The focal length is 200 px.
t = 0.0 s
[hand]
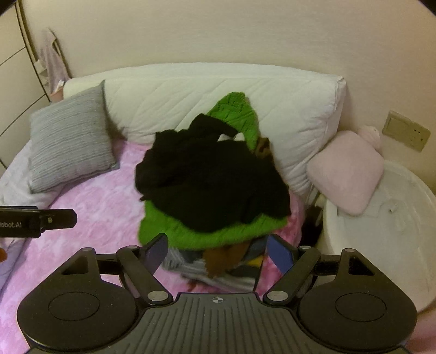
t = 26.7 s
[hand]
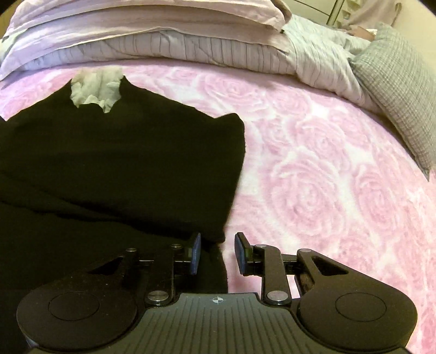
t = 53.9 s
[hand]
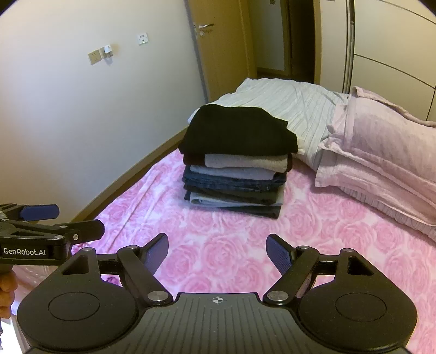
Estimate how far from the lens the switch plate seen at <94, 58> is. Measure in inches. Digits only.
36.9
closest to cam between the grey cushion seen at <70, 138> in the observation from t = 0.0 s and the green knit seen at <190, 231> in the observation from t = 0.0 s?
green knit
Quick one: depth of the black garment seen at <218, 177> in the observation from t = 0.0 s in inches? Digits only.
14.5
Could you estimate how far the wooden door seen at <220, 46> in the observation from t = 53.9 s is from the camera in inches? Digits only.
57.9
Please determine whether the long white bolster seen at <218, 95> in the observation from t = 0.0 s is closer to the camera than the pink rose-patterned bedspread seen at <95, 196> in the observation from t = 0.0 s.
yep
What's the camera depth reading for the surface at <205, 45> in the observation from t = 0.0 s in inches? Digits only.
19.6
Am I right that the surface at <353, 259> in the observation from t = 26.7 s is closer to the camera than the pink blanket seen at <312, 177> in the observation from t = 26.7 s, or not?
yep
